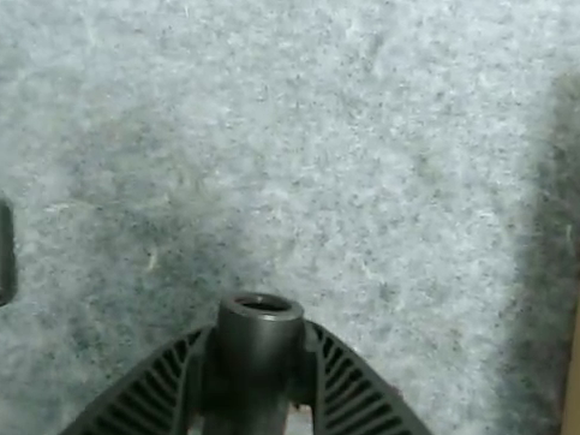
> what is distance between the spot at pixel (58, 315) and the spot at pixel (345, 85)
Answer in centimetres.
The distance of the spot at pixel (58, 315) from the spot at pixel (345, 85) is about 13.9 centimeters.
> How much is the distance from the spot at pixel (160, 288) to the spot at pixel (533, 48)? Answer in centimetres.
In the real scene, the spot at pixel (160, 288) and the spot at pixel (533, 48) are separated by 18.4 centimeters, point to point.
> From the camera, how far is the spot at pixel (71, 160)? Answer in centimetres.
Judging by eye, the spot at pixel (71, 160) is 20.4 centimeters from the camera.
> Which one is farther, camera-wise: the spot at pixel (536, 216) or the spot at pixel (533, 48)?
As for the spot at pixel (536, 216) and the spot at pixel (533, 48), the farther away is the spot at pixel (533, 48).
